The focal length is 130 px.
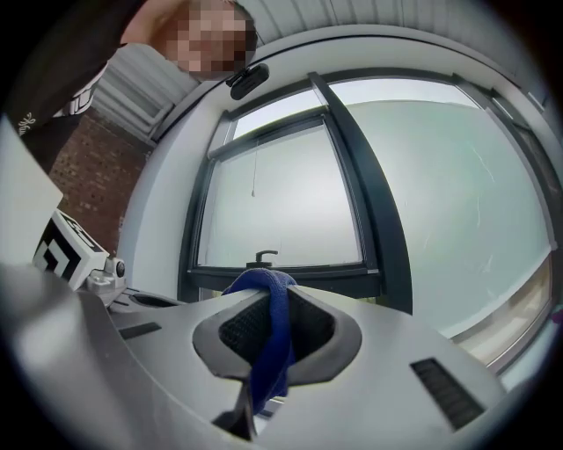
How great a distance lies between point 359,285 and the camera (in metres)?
0.355

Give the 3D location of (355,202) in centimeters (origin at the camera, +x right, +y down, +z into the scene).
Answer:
(26.0, -6.3, 42.3)

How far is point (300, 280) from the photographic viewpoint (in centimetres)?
42.8

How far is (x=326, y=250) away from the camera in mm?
480

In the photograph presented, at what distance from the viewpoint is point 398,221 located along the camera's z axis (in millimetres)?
325

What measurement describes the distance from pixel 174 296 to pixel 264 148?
1.056m

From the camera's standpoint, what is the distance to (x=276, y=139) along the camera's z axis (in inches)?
31.12

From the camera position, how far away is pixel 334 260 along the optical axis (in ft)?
1.490

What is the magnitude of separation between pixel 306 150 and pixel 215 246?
74.6 centimetres

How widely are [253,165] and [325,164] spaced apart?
0.446m

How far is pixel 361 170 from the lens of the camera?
1.379ft

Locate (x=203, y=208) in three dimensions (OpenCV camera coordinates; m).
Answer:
(-0.500, -0.078, 0.783)

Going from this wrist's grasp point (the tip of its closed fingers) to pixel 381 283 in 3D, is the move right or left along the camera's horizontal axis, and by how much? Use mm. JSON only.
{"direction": "right", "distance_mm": 311}

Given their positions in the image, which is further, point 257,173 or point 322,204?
point 257,173

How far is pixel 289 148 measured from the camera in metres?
0.731

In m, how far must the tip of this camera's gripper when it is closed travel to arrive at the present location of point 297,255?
0.427

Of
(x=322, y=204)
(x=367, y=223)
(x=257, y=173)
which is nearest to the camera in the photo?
(x=367, y=223)

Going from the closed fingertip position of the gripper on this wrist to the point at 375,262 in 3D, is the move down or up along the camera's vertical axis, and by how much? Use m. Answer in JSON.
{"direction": "down", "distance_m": 0.074}

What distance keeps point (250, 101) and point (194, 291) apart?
6.190 feet

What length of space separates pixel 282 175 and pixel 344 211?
368mm

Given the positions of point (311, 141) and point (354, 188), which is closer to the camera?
point (354, 188)

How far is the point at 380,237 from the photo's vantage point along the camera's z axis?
33.7 centimetres

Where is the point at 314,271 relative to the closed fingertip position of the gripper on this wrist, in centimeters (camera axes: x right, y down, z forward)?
(11.9, 11.6, 31.3)

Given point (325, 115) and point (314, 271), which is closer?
point (314, 271)

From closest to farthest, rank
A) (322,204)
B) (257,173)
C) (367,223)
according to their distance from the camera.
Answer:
1. (367,223)
2. (322,204)
3. (257,173)

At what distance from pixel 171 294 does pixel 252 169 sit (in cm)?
87.2

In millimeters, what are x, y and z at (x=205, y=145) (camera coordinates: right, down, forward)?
(-644, -642, 948)
